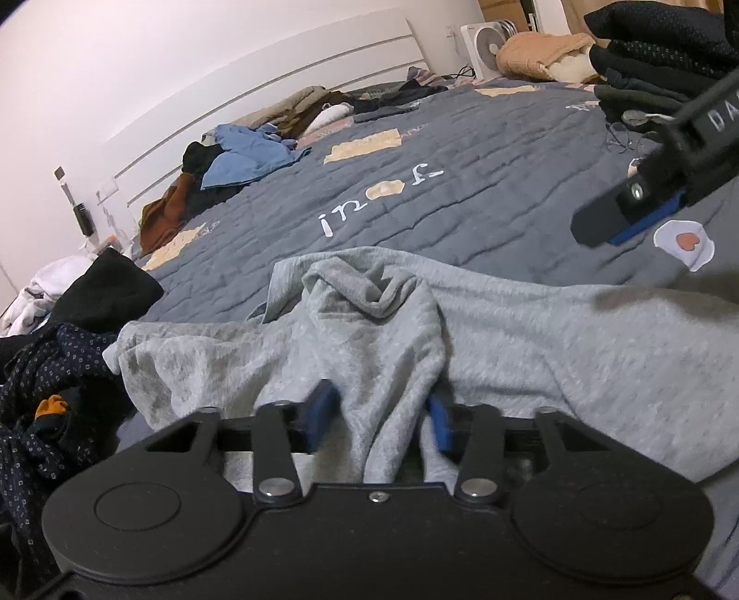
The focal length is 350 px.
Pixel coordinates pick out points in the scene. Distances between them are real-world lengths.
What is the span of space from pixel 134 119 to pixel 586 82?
2.108 m

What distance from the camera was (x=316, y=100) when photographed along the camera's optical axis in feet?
4.282

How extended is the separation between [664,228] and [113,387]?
55.4 cm

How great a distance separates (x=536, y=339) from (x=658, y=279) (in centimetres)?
13.2

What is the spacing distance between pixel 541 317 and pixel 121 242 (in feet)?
6.658

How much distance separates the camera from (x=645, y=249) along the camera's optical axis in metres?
0.228

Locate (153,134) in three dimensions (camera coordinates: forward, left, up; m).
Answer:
(1.263, 1.109, 0.827)

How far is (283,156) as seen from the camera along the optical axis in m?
0.923

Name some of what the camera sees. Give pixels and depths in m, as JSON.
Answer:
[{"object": "blue-grey quilt", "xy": [485, 199], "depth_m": 0.374}, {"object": "grey garment", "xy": [531, 351], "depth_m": 0.177}]

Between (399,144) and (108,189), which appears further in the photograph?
(108,189)

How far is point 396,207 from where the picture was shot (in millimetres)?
425

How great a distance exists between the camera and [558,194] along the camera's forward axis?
33.3 centimetres

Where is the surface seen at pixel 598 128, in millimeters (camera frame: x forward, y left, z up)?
(438, -368, 295)

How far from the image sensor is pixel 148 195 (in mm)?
1393

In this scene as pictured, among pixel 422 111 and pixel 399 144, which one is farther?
pixel 422 111

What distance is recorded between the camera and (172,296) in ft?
1.515

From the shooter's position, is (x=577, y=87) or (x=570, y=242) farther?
(x=577, y=87)

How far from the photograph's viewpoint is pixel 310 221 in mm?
490
